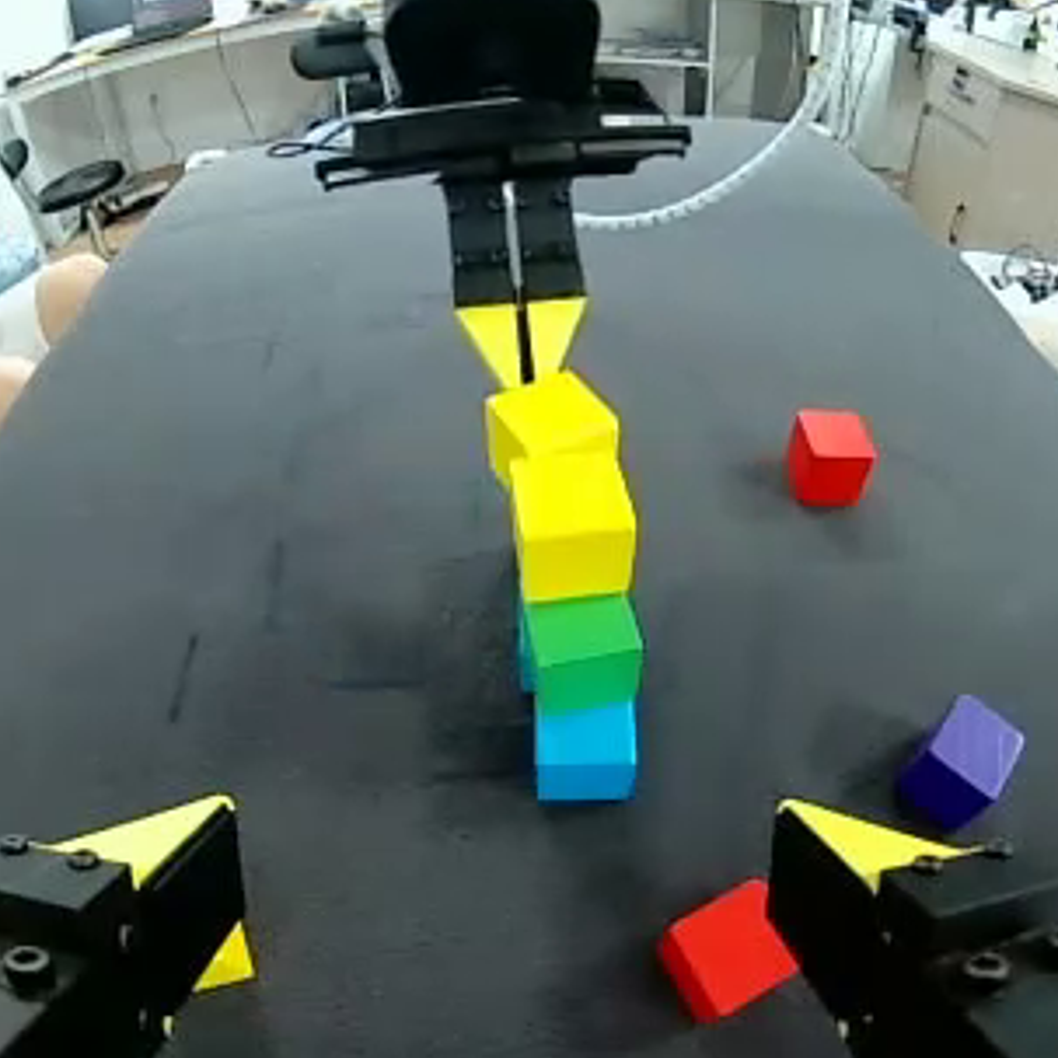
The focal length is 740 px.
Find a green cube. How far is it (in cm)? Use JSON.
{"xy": [588, 647], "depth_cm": 20.1}
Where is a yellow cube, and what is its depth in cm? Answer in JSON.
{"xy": [574, 511], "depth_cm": 19.5}
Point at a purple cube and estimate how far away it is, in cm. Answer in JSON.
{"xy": [968, 755], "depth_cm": 19.7}
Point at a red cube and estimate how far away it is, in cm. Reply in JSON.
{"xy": [829, 455], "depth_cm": 28.8}
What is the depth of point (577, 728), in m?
0.21
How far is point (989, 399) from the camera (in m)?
0.36
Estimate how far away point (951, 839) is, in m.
0.21
